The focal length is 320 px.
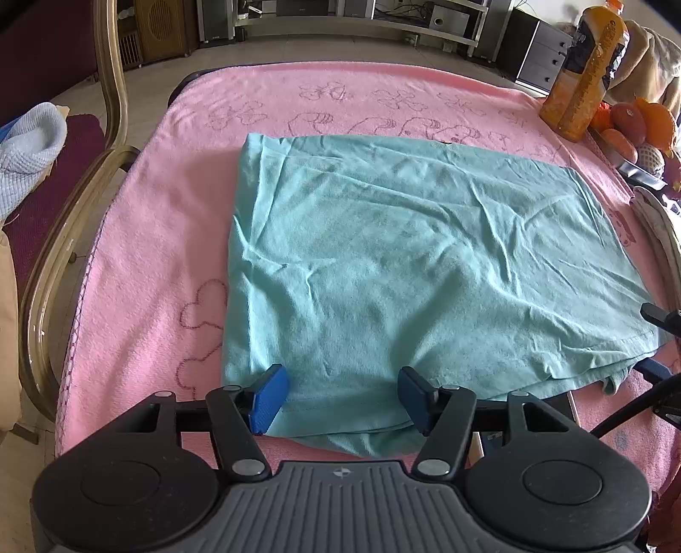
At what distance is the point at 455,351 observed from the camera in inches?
6.77

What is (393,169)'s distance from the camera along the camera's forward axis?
0.814ft

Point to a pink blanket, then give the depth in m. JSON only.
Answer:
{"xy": [170, 221], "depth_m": 0.208}

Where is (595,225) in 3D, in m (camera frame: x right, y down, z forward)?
(0.273, -0.079, 0.256)

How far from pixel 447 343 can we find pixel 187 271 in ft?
0.553

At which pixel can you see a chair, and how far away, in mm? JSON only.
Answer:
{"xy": [85, 179], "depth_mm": 210}

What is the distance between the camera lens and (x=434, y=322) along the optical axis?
18.1cm

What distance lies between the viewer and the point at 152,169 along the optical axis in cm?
24.0

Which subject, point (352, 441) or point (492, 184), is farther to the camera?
point (492, 184)

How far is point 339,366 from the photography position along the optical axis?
163mm

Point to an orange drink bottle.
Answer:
(590, 72)

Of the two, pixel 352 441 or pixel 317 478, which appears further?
pixel 352 441

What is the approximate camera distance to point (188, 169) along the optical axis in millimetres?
240

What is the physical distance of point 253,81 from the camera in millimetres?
346

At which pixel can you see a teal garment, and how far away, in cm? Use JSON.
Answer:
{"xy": [409, 264], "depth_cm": 20.1}

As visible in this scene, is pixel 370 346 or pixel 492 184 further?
pixel 492 184

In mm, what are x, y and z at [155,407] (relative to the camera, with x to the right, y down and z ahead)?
(-58, 34, 80)

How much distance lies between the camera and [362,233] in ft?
0.688

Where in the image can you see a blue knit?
(26,158)

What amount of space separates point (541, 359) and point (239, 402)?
178 mm

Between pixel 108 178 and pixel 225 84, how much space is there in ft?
0.710

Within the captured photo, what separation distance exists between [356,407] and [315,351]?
3.7 centimetres
